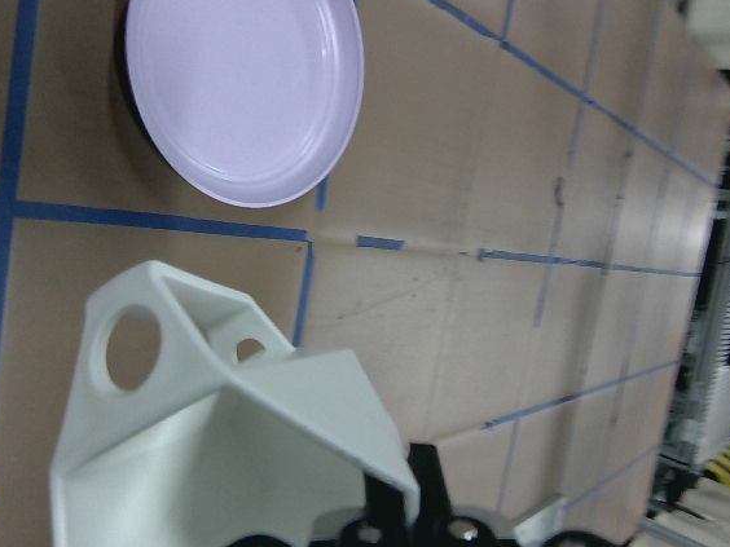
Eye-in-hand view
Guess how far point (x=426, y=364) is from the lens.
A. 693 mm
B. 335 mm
A.
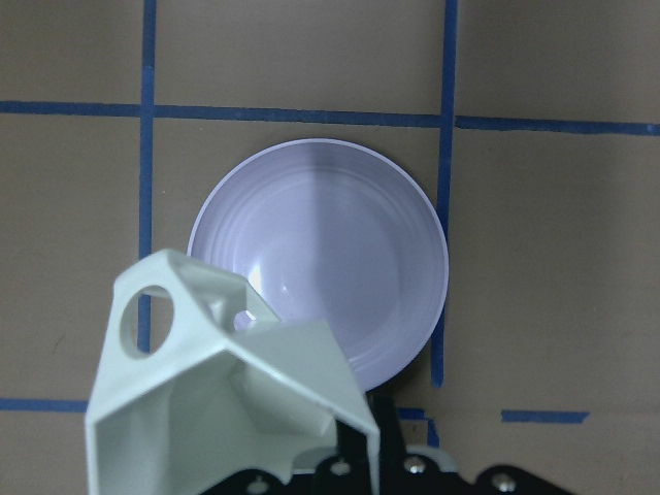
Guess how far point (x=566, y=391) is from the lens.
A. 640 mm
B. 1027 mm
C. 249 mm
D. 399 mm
D.
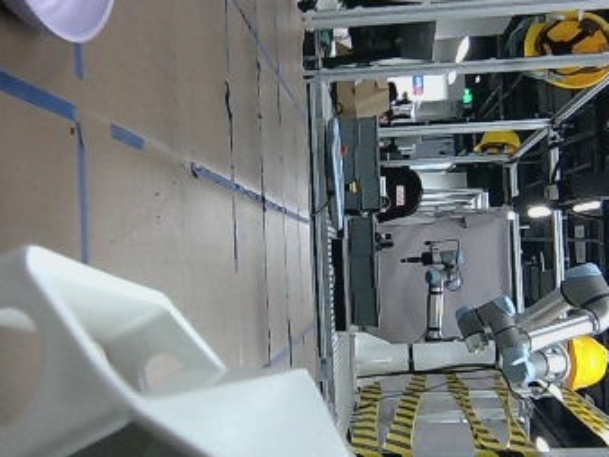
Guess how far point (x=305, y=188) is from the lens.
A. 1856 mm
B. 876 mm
A.
